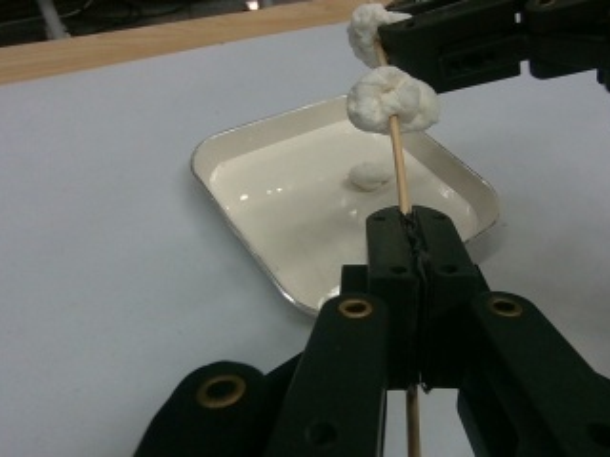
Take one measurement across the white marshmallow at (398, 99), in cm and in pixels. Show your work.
Actual span: about 2.7 cm
Edge pixels: (347, 99), (437, 99)
Span in pixels = 437 - 347 = 90 px
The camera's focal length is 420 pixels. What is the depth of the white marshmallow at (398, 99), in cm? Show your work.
Distance from the camera = focal length * actual span / span in pixels = 420 * 2.7 / 90 = 12.6 cm
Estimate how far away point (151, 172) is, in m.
0.26
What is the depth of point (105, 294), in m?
0.20
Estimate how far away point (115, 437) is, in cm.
16.3
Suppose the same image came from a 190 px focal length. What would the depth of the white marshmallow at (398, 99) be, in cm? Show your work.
Distance from the camera = focal length * actual span / span in pixels = 190 * 2.7 / 90 = 5.7 cm
